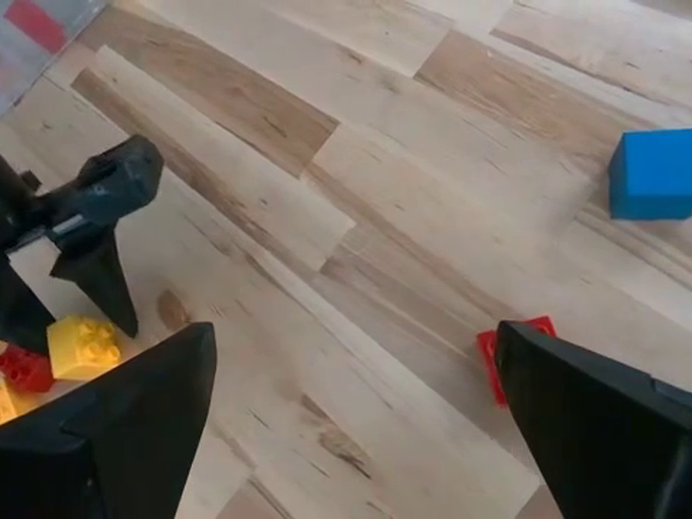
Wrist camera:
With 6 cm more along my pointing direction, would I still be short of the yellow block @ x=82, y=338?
yes
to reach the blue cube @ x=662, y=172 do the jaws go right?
yes
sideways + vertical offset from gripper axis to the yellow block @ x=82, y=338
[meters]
0.146 m left, 0.081 m down
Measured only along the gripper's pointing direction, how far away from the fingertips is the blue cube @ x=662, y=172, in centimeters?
9.2 cm
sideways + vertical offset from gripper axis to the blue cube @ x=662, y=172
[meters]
0.129 m right, 0.023 m up
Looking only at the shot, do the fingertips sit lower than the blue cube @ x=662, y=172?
yes
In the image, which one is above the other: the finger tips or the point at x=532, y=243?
the point at x=532, y=243
